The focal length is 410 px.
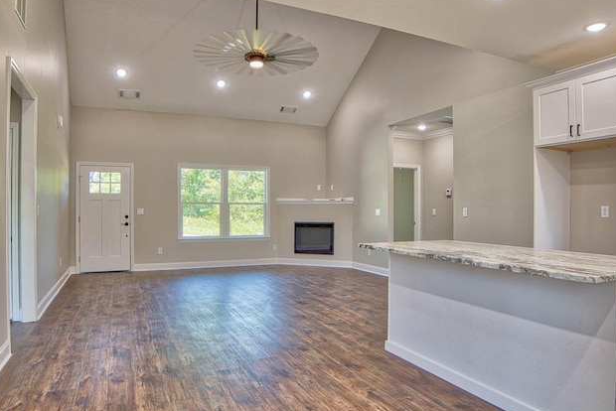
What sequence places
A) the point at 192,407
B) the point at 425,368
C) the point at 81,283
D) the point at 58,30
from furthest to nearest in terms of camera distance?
the point at 81,283 → the point at 58,30 → the point at 425,368 → the point at 192,407

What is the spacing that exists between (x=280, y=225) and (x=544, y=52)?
568cm

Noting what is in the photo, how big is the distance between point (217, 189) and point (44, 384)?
5544 millimetres

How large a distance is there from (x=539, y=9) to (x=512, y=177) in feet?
6.63

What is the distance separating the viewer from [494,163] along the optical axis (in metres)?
4.69

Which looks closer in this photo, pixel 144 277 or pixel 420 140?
pixel 144 277

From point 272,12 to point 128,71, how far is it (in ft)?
8.27

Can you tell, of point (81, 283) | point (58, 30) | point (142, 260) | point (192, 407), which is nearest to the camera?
point (192, 407)

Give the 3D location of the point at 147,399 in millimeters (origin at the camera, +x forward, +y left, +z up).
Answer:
(2414, 941, -1139)

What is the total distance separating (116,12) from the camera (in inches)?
221

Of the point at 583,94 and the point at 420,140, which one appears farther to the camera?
the point at 420,140

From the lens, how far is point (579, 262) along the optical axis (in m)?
2.11

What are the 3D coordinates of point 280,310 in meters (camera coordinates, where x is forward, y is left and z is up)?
(4.55, 0.30, -1.16)

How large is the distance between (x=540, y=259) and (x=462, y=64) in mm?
3625

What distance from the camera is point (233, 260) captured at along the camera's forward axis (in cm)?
804

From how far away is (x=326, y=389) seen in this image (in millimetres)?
2549

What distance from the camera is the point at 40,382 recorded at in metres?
2.63

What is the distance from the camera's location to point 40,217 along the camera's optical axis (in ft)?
14.3

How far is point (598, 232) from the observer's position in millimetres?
3716

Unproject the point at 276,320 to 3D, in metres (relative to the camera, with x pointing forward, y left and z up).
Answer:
(4.14, 0.32, -1.16)

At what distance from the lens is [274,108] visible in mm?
7944

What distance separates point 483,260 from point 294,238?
620 cm

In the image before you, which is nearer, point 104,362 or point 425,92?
point 104,362
